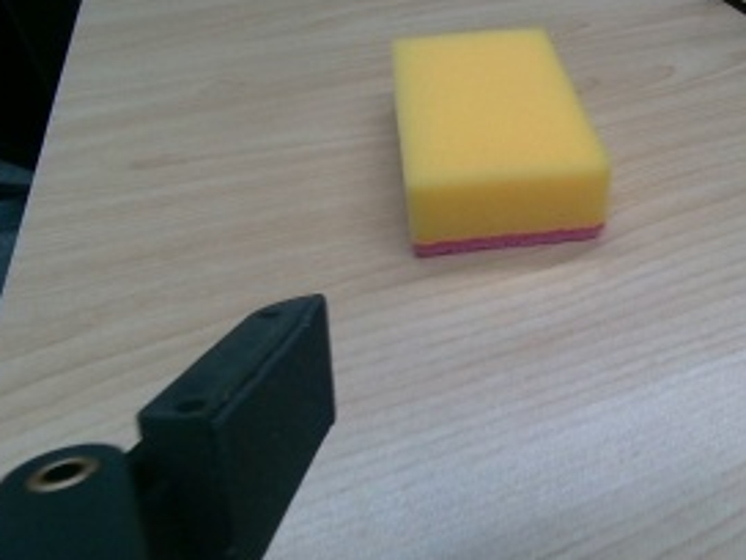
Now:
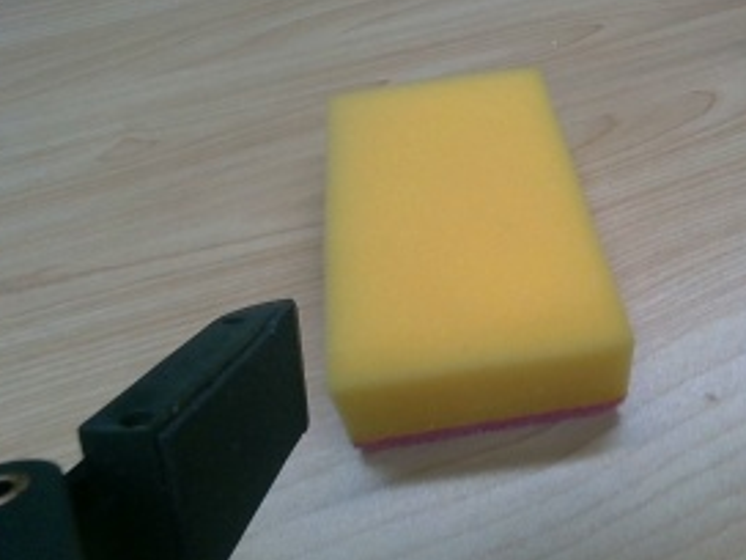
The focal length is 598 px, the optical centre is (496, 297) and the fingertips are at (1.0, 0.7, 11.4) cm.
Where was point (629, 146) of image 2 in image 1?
[608, 96]
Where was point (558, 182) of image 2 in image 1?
[560, 91]
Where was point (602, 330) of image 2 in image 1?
[588, 161]
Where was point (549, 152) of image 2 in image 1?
[553, 73]
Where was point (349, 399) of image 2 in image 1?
[416, 198]
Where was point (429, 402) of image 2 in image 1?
[470, 207]
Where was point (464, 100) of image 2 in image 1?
[492, 43]
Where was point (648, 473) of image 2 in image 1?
[621, 271]
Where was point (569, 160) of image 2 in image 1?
[568, 80]
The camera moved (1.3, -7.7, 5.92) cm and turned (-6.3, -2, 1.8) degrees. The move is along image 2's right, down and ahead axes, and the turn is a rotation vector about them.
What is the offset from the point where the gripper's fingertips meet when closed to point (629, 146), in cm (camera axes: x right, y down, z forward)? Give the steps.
Same point in image 1: (608, 96)
Lens distortion: small
With the camera's turn undone = (608, 96) rotated by (6.3, 2, -1.8) degrees = (628, 14)
Disparity in y = 14 - 146 = -132 px
Pixels from centre = 14 - 297 = -283 px
Depth = (focal length * move down - pixels from centre * move ahead) / disparity = (598 * (-7.7) - (-283) * 5.92) / (-132) = (-4604.6 - (-1675.36)) / (-132) = -2929.24 / (-132) = 22.2 cm
Right of the camera = (x - centre x) * depth / focal length = (629 - 496) * 22.2 / 598 = 4.9 cm
Down from the camera = (y - centre y) * depth / focal length = (146 - 297) * 22.2 / 598 = -5.6 cm
From the fingertips = (right, down, depth) - fingertips = (4.9, -5.6, 22.2) - (1.0, 0.7, 11.4) = (3.9, -6.3, 10.8) cm
Would the fingertips close on that exact spot? no
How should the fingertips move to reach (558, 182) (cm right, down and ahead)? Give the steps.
Same point in image 1: (560, 91)
Lens distortion: small
With the camera's turn undone = (560, 91) rotated by (6.3, 2, -1.8) degrees = (577, 11)
Disparity in y = 11 - 182 = -171 px
Pixels from centre = 11 - 297 = -286 px
Depth = (focal length * move down - pixels from centre * move ahead) / disparity = (598 * (-7.7) - (-286) * 5.92) / (-171) = (-4604.6 - (-1693.12)) / (-171) = -2911.48 / (-171) = 17.0 cm
Right of the camera = (x - centre x) * depth / focal length = (558 - 496) * 17.0 / 598 = 1.8 cm
Down from the camera = (y - centre y) * depth / focal length = (182 - 297) * 17.0 / 598 = -3.3 cm
From the fingertips = (right, down, depth) - fingertips = (1.8, -3.3, 17.0) - (1.0, 0.7, 11.4) = (0.8, -4.0, 5.6) cm
Would the fingertips close on that exact spot? no
